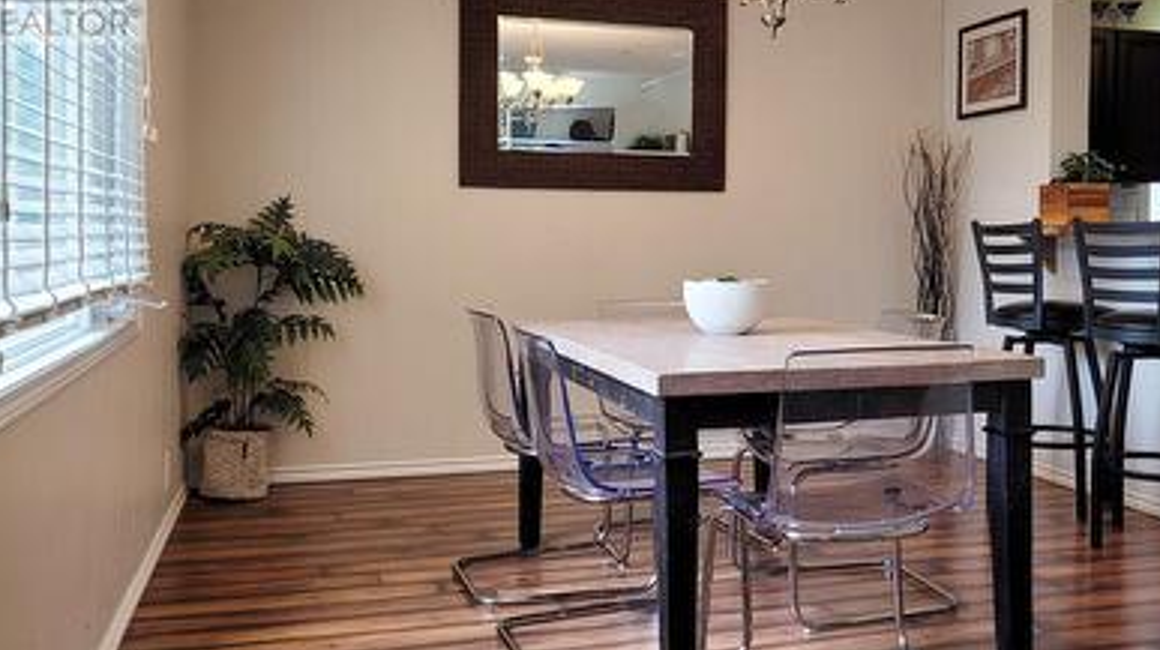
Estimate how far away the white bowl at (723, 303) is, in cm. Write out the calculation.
Edge pixels: (683, 304), (763, 304)
True size ~ 21.7 cm
Apparent size = 763 - 683 = 80 px
Focal length ~ 1190 px
Depth = focal length * true size / apparent size = 1190 * 21.7 / 80 = 322.8 cm
